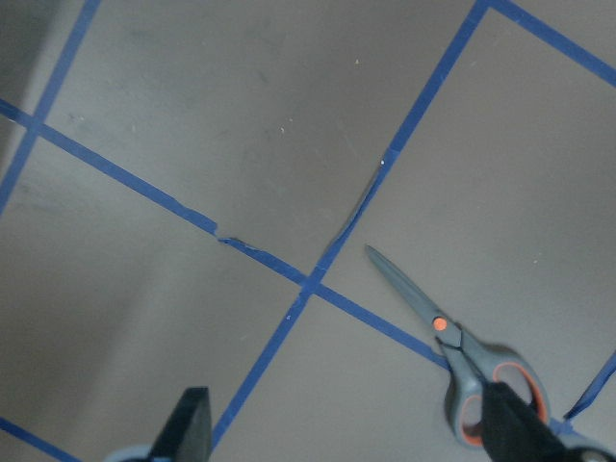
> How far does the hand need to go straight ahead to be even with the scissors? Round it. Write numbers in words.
Seventeen centimetres
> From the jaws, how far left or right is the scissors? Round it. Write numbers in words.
Eleven centimetres right
